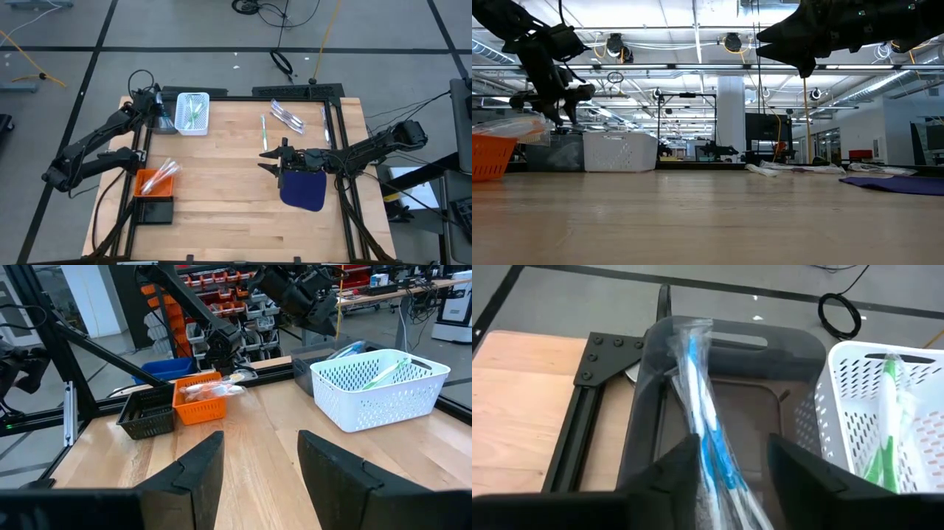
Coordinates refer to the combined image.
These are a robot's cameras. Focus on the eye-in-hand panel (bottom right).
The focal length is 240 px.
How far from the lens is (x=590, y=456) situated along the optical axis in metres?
0.212

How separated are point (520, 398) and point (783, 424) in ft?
0.850

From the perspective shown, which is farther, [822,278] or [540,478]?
[822,278]

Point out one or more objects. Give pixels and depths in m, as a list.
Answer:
- wrapped blue toothbrush (701,405): 0.178 m
- grey bin (649,390): 0.202 m

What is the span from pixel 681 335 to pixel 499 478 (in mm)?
193

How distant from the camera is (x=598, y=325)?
4.291 ft

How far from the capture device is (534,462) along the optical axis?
205mm

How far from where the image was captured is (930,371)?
0.209 m

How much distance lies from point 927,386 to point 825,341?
4.345 feet

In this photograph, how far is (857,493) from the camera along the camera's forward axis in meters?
0.057

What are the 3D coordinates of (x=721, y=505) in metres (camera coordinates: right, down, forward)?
(0.007, 0.068, 0.152)

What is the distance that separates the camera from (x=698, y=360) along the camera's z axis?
0.184 metres

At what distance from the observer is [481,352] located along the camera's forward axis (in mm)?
244

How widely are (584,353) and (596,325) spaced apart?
4.093 ft

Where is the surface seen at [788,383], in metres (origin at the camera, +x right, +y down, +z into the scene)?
(0.083, -0.018, 0.253)

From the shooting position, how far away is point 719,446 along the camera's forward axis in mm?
167

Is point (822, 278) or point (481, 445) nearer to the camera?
point (481, 445)
